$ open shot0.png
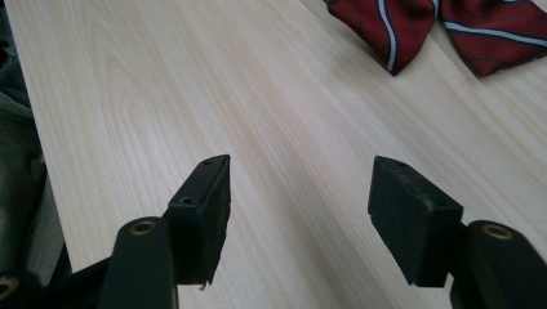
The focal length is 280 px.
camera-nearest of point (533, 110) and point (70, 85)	point (533, 110)
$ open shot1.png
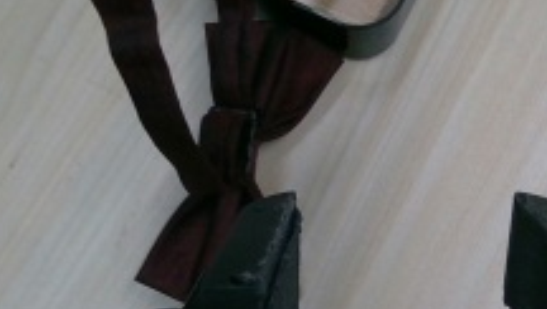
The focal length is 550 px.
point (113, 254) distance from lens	23.7 cm
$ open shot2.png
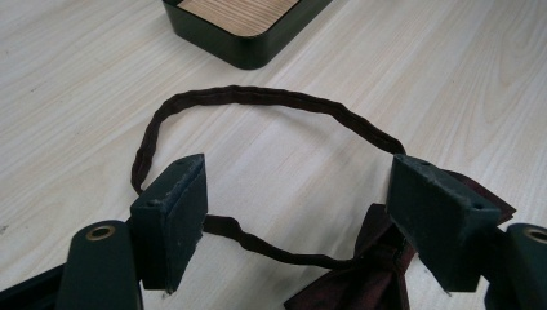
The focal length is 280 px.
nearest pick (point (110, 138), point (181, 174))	point (181, 174)
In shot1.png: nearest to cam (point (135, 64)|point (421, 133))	point (135, 64)
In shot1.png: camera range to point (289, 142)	23.7 cm
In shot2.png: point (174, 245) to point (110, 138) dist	14.4 cm
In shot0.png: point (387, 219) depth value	8.8 cm
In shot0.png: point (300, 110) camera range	18.0 cm
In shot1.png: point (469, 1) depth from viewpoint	24.2 cm
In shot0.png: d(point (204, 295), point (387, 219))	11.3 cm
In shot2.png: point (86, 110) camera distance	19.5 cm
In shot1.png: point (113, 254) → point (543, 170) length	18.3 cm
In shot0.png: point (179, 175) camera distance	17.7 cm
